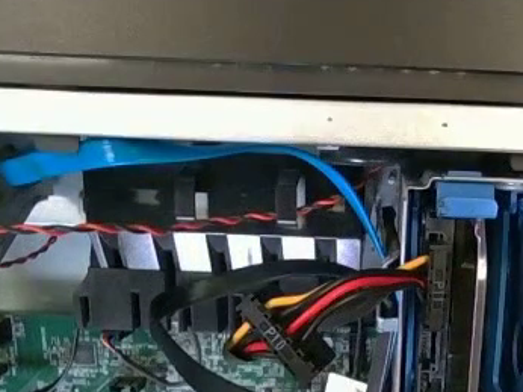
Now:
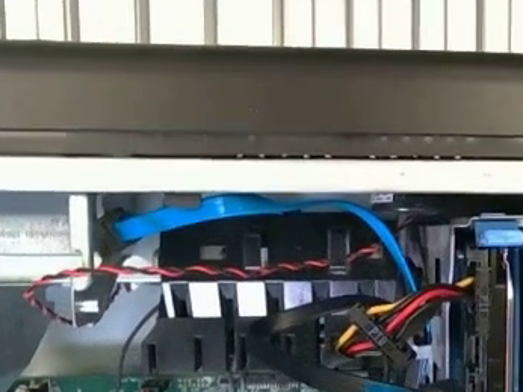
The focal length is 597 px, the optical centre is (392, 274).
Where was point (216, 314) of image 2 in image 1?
[154, 266]
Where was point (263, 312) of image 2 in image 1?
[207, 267]
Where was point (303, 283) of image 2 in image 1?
[250, 237]
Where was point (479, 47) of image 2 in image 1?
out of view
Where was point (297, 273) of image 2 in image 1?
[236, 227]
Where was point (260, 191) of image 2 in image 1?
[147, 136]
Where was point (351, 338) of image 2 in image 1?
[246, 335]
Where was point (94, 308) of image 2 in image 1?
out of view
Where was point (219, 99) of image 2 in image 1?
[89, 10]
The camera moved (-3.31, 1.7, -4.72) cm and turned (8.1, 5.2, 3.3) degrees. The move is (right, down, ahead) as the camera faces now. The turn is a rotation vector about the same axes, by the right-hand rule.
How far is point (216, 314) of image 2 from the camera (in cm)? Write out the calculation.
Match in image 1: (154, 266)
Lens distortion: small
With the camera's turn undone = (154, 266) rotated by (-8.1, -5.2, -3.3) degrees = (88, 368)
Shift in x = 88 − 216 = -128 px
Pixels from centre = 88 − 392 = -304 px
Depth = (focal length × move right − pixels from centre × move ahead) / shift = (597 × (-3.31) − (-304) × (-4.72)) / (-128) = (-1976.07 − 1434.88) / (-128) = -3410.95 / (-128) = 26.6 cm
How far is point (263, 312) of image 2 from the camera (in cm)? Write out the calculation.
Match in image 1: (207, 267)
Lens distortion: small
With the camera's turn undone = (207, 267) rotated by (-8.1, -5.2, -3.3) degrees = (146, 366)
Shift in x = 146 − 263 = -117 px
Pixels from centre = 146 − 392 = -246 px
Depth = (focal length × move right − pixels from centre × move ahead) / shift = (597 × (-3.31) − (-246) × (-4.72)) / (-117) = (-1976.07 − 1161.12) / (-117) = -3137.19 / (-117) = 26.8 cm
